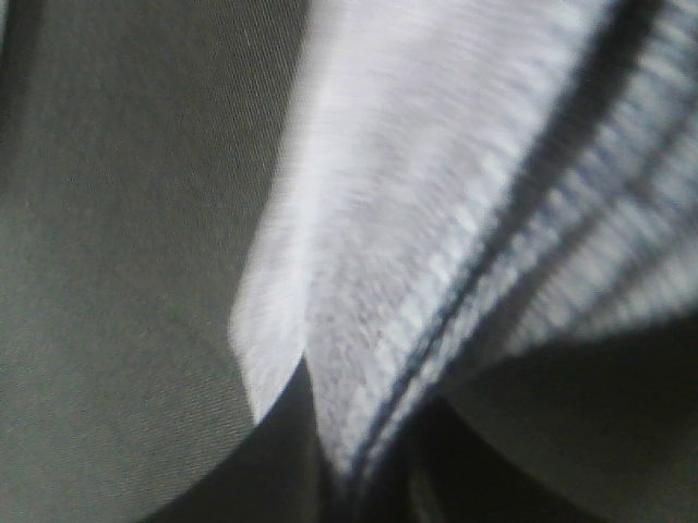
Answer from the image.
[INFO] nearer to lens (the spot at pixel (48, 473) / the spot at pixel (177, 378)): the spot at pixel (177, 378)
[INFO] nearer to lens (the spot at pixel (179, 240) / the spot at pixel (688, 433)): the spot at pixel (688, 433)
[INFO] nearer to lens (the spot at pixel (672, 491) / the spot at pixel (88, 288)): the spot at pixel (672, 491)
